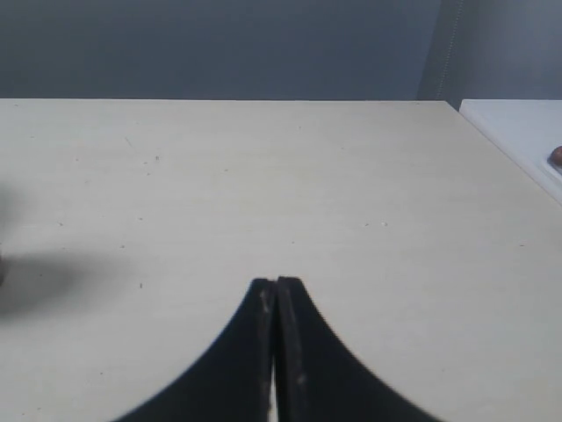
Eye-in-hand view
Q1. How far from the camera would you say the spot at pixel (232, 54) is?
A: 39.5 centimetres B: 18.1 centimetres C: 86.3 centimetres D: 188.6 centimetres
A1. C: 86.3 centimetres

Q2. Where along the depth axis is the spot at pixel (78, 133), counting from the camera?
A: 98.8 centimetres B: 55.4 centimetres
A2. B: 55.4 centimetres

Q3. please estimate depth for the spot at pixel (175, 403)
A: 24.4 centimetres B: 48.3 centimetres C: 6.2 centimetres D: 12.4 centimetres
A3. C: 6.2 centimetres

Q4. Compute the depth of the spot at pixel (104, 163) in camera coordinates.
A: 92.9 centimetres B: 49.7 centimetres C: 26.6 centimetres
A4. B: 49.7 centimetres

Q5. Please verify whether the lens is less than 59 centimetres from the spot at pixel (315, 296).
A: No B: Yes
A5. B: Yes

Q6. the spot at pixel (497, 380) vs the spot at pixel (203, 272), which is further away
A: the spot at pixel (497, 380) B: the spot at pixel (203, 272)
A6. B: the spot at pixel (203, 272)

